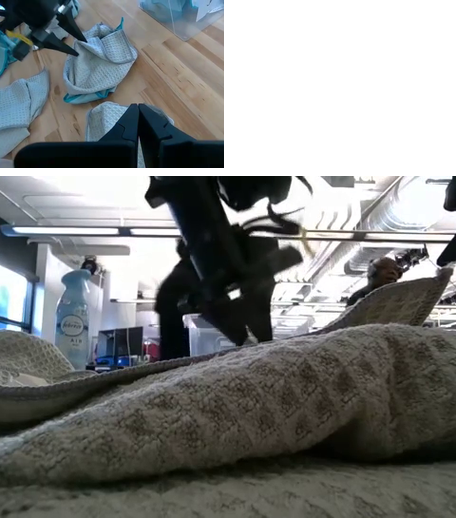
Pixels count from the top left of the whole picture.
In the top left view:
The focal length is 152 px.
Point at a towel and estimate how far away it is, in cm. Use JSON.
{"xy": [99, 66], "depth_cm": 33.9}
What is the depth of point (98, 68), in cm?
33.7
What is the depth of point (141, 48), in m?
0.384
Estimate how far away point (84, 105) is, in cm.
35.8
